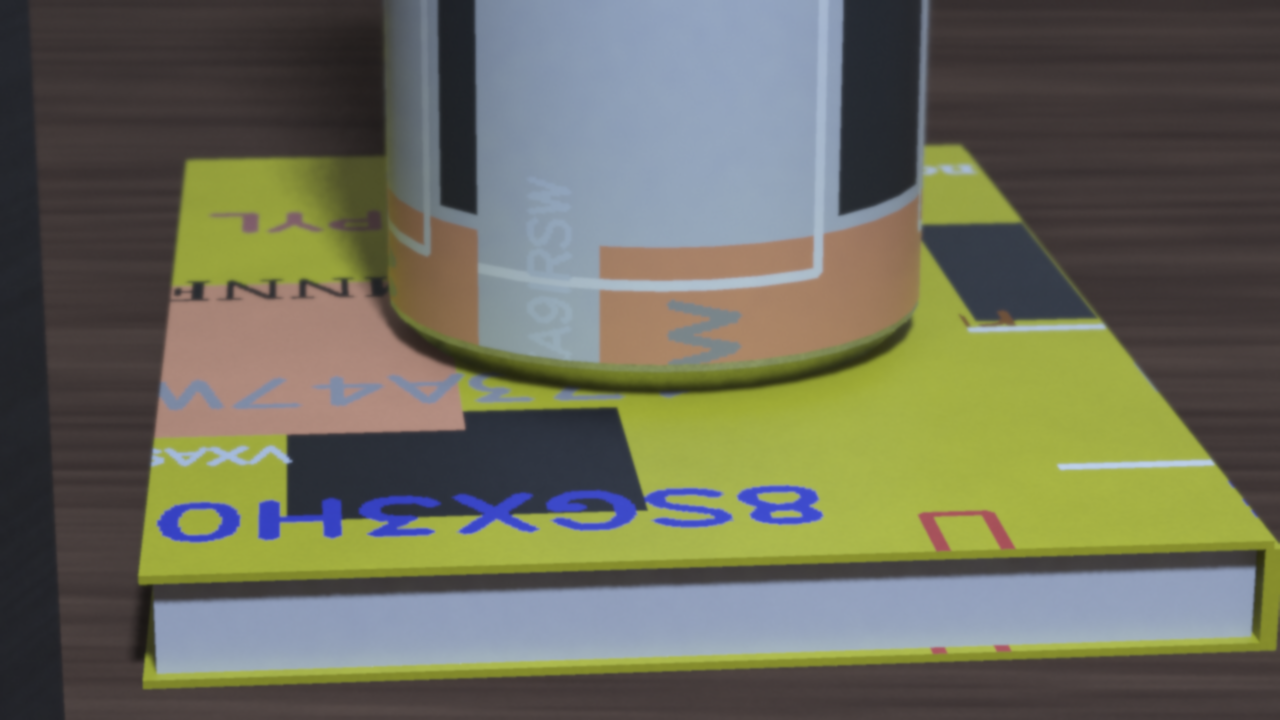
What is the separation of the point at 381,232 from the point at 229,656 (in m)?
0.14

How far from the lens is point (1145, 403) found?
43.8 centimetres

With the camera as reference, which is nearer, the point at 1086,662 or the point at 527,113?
the point at 1086,662

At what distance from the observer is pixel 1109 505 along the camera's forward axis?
1.315 ft

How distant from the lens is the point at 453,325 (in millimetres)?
447

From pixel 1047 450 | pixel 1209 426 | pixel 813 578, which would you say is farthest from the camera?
pixel 1209 426

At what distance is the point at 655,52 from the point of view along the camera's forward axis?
424 millimetres

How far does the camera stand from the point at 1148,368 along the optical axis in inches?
19.60

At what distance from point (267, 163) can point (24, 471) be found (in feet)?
1.11

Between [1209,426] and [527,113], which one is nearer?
[527,113]

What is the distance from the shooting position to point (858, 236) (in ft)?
1.45

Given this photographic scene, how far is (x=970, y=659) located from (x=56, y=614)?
18.0cm

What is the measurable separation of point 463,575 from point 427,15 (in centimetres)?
8.9

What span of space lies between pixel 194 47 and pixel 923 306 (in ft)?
0.89

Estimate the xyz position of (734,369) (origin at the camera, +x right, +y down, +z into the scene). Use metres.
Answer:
(0.012, 0.001, 0.438)

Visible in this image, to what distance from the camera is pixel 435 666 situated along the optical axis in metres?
0.39

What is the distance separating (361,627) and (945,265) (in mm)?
147

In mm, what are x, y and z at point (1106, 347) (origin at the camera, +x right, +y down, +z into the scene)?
(64, -2, 461)

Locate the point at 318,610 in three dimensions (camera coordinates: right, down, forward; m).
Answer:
(-0.037, 0.028, 0.383)

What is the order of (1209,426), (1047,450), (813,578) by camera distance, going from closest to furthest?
(813,578) → (1047,450) → (1209,426)

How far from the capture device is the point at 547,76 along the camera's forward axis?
428 mm

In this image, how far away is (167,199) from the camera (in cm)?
58.8

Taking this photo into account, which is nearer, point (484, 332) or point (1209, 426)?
point (484, 332)
